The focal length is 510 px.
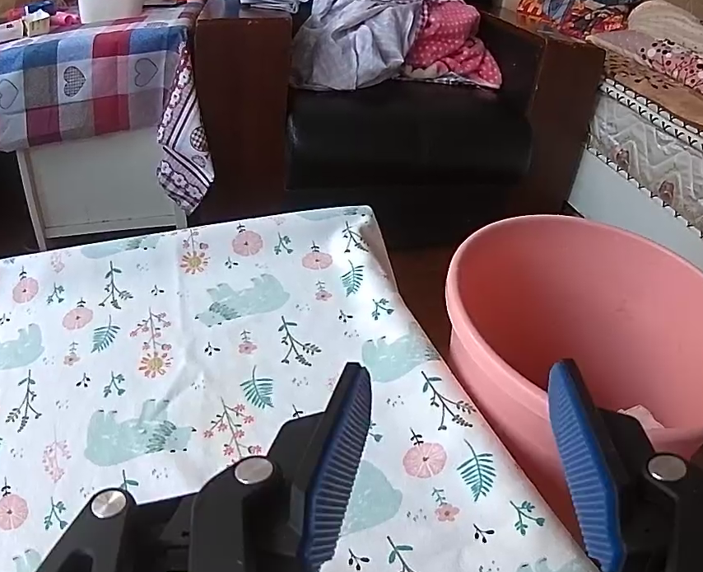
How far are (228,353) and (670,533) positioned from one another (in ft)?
0.92

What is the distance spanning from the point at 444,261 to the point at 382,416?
0.94 metres

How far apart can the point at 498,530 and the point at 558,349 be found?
0.26m

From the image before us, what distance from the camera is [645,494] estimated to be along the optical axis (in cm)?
6.9

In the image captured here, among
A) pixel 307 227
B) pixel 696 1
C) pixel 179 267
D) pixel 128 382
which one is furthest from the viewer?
pixel 696 1

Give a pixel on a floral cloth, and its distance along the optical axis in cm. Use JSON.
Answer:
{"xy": [81, 389], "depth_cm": 27.5}

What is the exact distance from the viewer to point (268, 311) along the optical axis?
339 millimetres

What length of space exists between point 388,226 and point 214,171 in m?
0.41

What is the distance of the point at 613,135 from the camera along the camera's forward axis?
41.49 inches

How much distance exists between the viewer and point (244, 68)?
863 mm

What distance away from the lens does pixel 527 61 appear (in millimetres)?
1038

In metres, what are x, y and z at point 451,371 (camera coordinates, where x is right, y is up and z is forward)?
(0.062, -0.055, 0.316)

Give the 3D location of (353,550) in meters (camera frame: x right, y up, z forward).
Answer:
(-0.005, -0.122, 0.215)

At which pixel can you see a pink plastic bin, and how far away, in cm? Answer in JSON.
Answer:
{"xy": [599, 315], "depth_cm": 40.8}

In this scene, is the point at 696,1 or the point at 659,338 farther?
the point at 696,1

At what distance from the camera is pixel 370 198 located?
1.07m

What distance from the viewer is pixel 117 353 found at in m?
0.30

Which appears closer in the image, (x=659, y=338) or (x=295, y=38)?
(x=659, y=338)

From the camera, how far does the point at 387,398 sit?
28.7cm
